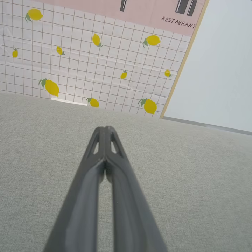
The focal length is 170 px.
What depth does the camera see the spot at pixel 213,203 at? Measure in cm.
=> It's about 30 cm away.
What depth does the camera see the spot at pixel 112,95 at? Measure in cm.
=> It's about 101 cm away.
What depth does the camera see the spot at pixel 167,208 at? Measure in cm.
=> It's about 27 cm away.
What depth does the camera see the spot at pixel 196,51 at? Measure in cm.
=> It's about 108 cm away.
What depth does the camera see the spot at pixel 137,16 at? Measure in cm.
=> It's about 82 cm away.
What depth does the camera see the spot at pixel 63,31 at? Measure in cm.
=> It's about 80 cm away.
